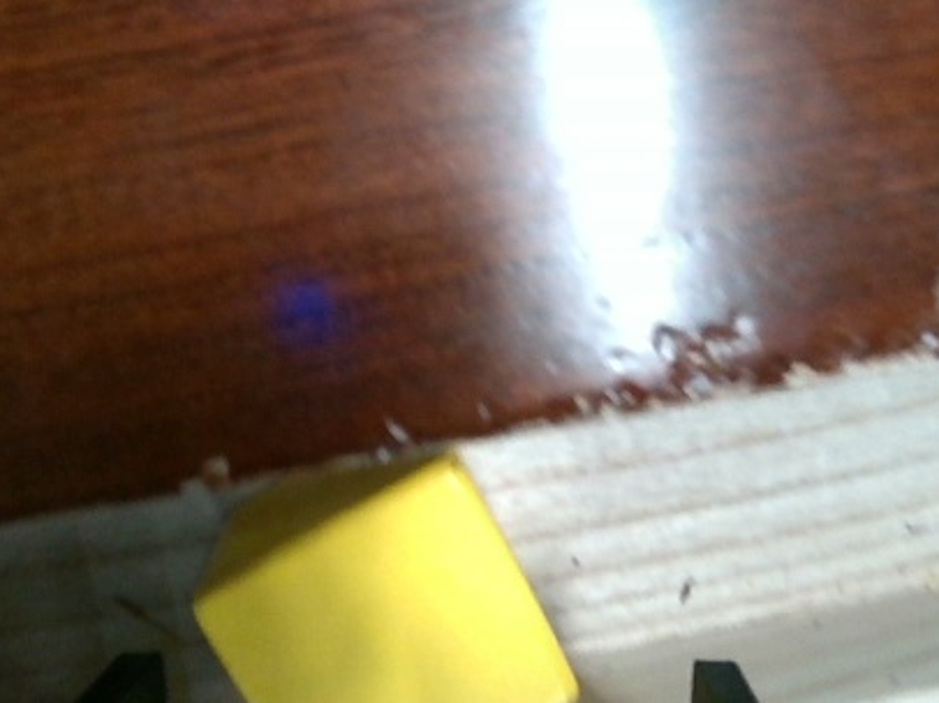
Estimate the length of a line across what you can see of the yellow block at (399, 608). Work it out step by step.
Physical size ≈ 4.5 cm
Edge pixels: (242, 693), (509, 549)
Apparent size = √((509 − 242)² + (693 − 549)²) = 303 px
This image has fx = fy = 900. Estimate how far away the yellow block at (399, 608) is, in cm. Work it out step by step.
Distance = focal length × physical size ÷ apparent size = 900 × 4.5 ÷ 303 = 13.4 cm
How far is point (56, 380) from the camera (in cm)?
9.6
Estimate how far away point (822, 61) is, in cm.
10.5
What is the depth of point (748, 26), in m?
0.103
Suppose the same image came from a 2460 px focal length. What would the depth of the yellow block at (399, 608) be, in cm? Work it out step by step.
Distance = focal length × physical size ÷ apparent size = 2460 × 4.5 ÷ 303 = 36.5 cm
